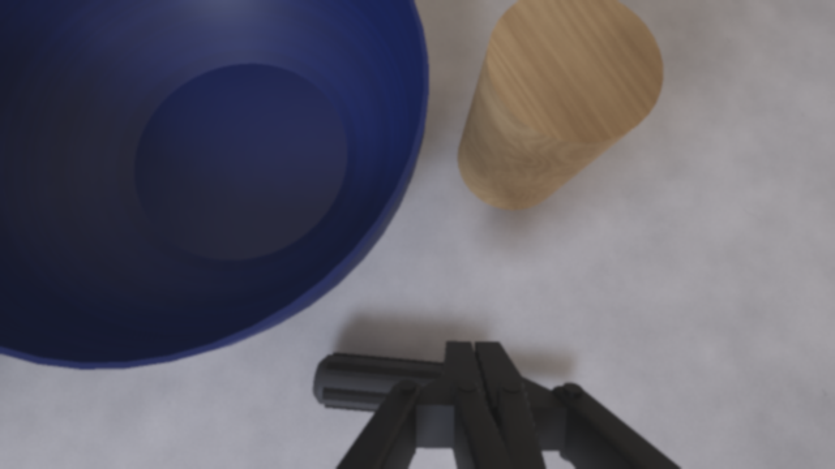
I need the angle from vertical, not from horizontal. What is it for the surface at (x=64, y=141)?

about 47 degrees

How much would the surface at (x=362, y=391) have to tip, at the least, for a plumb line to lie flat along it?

about 83 degrees

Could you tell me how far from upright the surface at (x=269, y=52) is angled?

about 56 degrees

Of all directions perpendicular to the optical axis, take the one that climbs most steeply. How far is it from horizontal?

about 12 degrees

